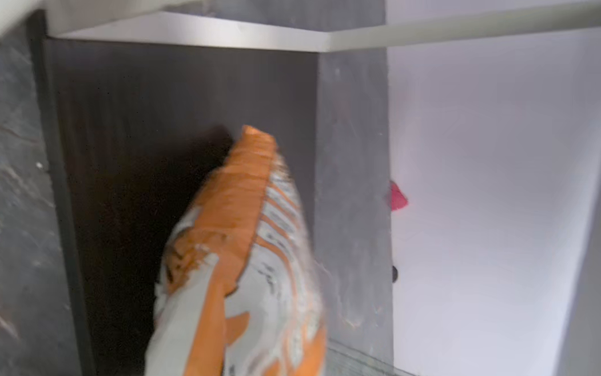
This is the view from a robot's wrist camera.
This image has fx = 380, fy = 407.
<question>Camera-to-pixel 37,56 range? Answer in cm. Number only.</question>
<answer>12.3</answer>
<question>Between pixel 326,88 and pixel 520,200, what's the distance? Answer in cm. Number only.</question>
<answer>25.6</answer>
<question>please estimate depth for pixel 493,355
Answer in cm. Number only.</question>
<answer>58.5</answer>
